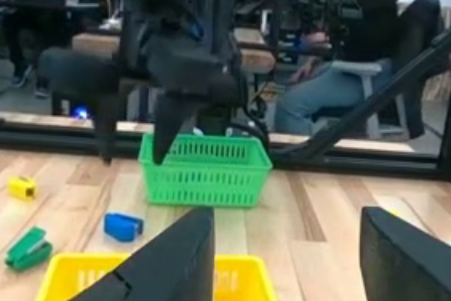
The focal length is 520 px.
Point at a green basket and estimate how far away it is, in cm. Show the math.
Position in the image: (213, 170)
Edges: (142, 168), (267, 173)
Span in pixels = sqrt((267 - 142)**2 + (173 - 168)**2) = 125 px
Actual span ~ 14.3 cm
Depth = focal length * actual span / span in pixels = 520 * 14.3 / 125 = 59.5 cm
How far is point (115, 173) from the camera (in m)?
0.69
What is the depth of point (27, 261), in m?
0.45
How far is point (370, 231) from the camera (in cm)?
9.8
